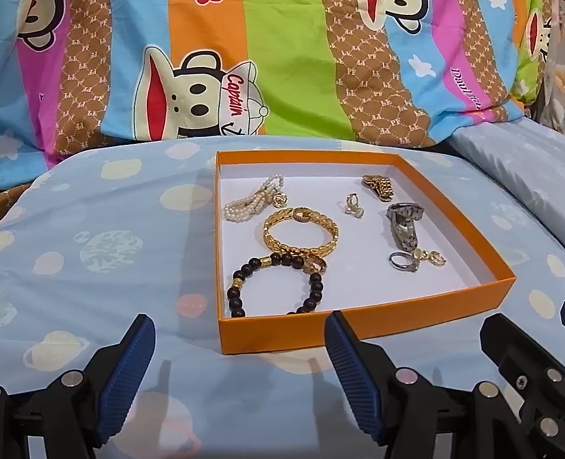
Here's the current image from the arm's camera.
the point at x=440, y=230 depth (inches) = 10.3
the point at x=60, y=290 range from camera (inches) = 6.7
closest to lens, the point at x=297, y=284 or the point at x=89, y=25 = point at x=297, y=284
